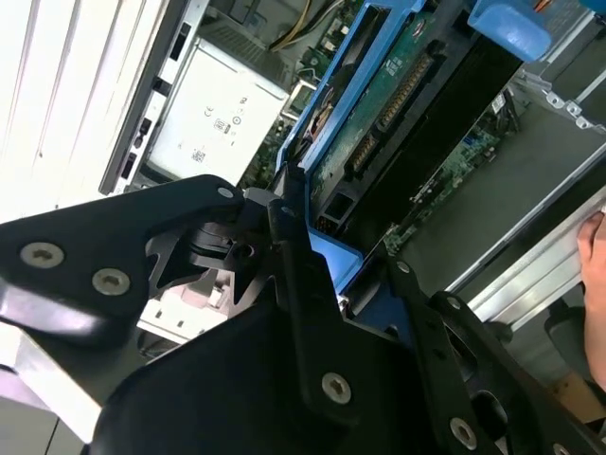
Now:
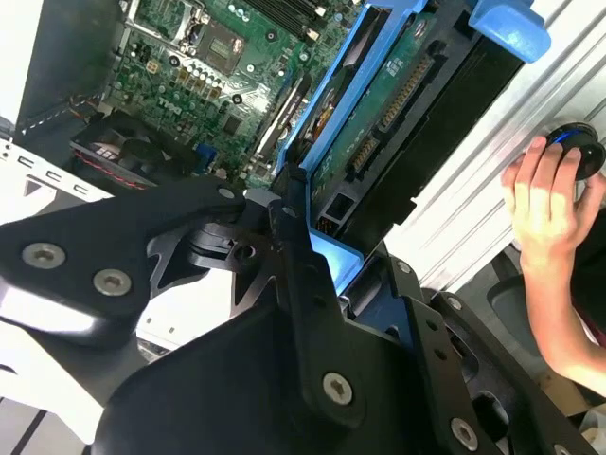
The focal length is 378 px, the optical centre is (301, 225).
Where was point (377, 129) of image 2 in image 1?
moved
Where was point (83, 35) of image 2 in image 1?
hidden
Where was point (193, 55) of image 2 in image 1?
hidden
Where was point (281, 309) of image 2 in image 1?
on the gripper
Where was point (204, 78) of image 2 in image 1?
hidden
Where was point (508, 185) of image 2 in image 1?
[587, 238]
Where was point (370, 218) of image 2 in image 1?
moved
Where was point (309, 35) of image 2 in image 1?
hidden
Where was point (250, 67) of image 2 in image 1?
hidden
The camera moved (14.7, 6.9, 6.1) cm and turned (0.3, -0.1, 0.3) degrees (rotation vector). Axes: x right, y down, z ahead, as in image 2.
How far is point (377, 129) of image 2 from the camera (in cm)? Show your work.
Same point in image 1: it moved, so can't triangulate
Estimated depth ~ 11.8 cm
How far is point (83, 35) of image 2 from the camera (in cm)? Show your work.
Same point in image 1: hidden, so can't triangulate
Estimated depth ~ 31.6 cm
